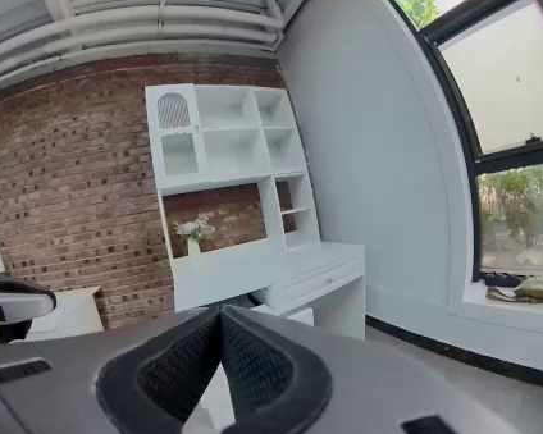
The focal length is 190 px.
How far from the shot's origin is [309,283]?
0.922m

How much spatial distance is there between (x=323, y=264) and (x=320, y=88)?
1393mm

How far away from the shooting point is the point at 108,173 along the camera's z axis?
1010 mm

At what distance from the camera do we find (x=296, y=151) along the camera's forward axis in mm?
1433

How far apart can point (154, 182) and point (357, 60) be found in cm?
168.4

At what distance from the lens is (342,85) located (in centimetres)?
130.3

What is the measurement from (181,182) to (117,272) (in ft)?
2.632

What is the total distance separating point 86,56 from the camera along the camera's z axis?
82.6cm

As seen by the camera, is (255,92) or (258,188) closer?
(255,92)

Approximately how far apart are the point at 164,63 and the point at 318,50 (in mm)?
1321

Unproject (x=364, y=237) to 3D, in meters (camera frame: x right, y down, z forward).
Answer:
(0.694, 0.151, 1.446)

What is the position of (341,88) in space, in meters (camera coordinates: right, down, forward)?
(0.570, -0.942, 1.323)

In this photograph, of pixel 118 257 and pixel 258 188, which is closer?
pixel 118 257

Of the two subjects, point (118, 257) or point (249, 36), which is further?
point (249, 36)

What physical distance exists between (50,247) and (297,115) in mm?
2373

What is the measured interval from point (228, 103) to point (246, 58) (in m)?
0.770

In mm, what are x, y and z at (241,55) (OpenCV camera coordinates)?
(-211, -1617, 1591)

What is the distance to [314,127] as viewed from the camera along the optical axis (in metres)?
1.648

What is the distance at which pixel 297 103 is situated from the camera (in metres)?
1.749

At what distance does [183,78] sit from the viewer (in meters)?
1.297

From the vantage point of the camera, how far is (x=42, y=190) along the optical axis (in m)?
0.751
